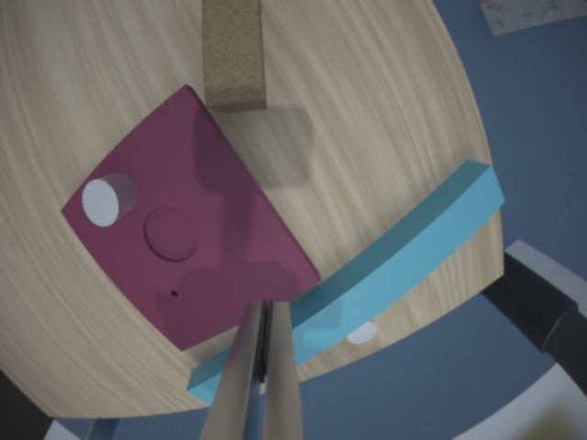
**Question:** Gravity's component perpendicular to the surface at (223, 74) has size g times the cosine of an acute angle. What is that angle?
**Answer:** 0 degrees

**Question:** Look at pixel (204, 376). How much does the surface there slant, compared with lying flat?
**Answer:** 89 degrees

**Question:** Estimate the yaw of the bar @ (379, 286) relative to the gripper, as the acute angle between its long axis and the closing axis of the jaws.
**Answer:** 40 degrees

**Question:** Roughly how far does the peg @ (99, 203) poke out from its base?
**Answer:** 2 centimeters

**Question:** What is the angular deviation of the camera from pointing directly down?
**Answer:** 20 degrees

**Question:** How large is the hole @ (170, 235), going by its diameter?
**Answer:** 3 centimeters

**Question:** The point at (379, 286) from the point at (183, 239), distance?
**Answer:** 11 centimeters

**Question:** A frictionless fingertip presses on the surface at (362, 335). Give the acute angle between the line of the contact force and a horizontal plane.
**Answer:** 90 degrees

